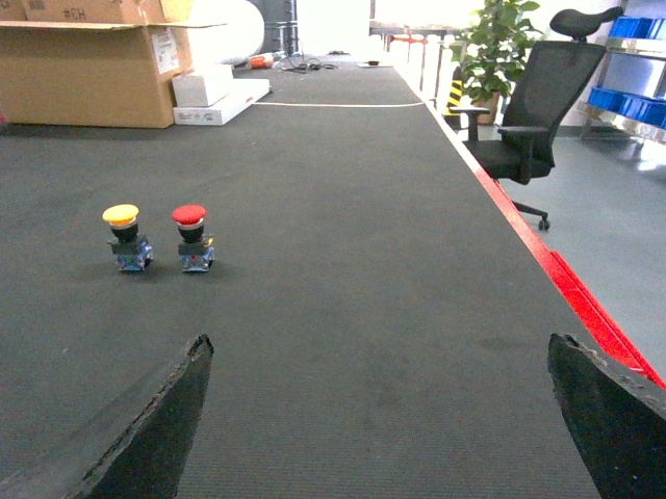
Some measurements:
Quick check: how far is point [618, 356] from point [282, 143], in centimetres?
81.7
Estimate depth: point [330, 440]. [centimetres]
32.1
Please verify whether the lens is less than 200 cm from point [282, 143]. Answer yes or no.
Yes
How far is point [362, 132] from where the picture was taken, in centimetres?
110.5
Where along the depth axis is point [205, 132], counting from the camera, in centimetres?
108.5
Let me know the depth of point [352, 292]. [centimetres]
48.7
